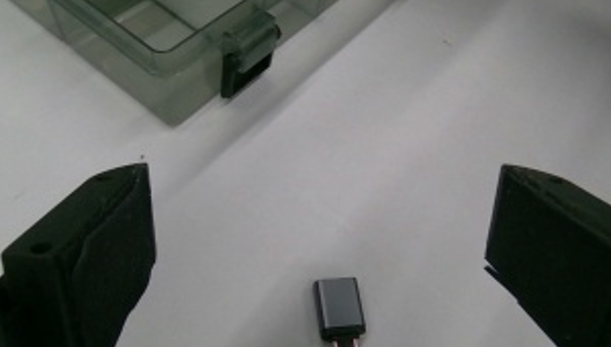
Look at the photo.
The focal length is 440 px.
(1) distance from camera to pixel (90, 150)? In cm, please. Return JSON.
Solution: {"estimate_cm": 16.4}
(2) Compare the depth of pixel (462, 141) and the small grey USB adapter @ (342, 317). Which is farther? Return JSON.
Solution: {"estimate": "pixel (462, 141)"}
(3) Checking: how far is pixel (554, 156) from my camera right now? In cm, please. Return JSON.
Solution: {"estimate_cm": 20.2}
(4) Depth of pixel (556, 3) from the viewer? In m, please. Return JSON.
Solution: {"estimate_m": 0.266}
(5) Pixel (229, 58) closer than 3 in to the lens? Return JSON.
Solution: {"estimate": false}
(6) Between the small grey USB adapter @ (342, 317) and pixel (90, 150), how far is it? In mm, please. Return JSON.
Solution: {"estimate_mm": 110}
